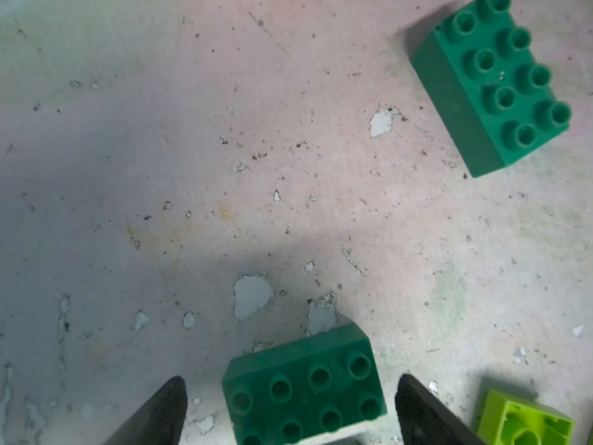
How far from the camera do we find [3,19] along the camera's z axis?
0.124 metres

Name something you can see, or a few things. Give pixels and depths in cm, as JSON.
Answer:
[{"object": "dark green brick", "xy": [305, 388], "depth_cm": 9.4}]

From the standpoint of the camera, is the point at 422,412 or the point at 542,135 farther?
the point at 542,135

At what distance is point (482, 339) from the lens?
12.3 centimetres

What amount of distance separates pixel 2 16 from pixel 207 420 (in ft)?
0.681

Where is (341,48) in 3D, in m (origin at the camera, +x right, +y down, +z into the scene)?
(0.022, -0.079, 0.130)

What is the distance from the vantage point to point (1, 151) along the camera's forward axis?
119 millimetres

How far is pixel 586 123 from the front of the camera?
0.134m

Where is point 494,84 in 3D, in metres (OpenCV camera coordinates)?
(0.083, -0.054, 0.112)

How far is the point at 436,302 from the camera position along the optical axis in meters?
0.123

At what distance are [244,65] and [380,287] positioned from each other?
12.2 cm

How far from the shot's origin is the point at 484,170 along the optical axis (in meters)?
0.120

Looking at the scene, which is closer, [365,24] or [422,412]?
[422,412]

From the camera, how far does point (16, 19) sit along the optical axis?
12.4cm

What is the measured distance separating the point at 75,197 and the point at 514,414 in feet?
0.753

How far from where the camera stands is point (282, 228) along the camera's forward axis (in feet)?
0.401

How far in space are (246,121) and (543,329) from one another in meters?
0.176
